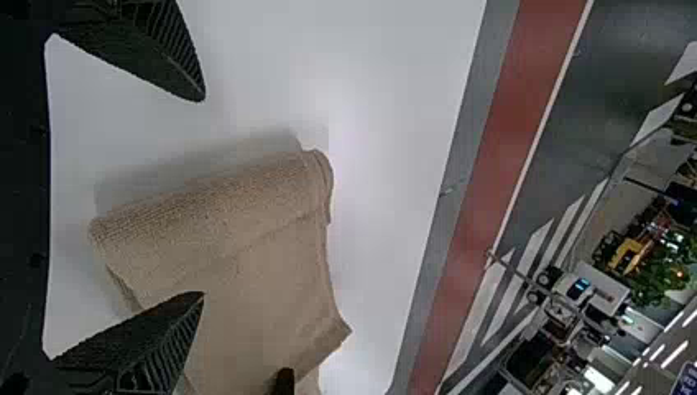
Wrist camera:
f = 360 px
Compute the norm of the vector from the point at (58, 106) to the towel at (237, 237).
14.9 cm

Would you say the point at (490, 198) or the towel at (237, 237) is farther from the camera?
The point at (490, 198)

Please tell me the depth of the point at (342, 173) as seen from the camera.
37.7 cm

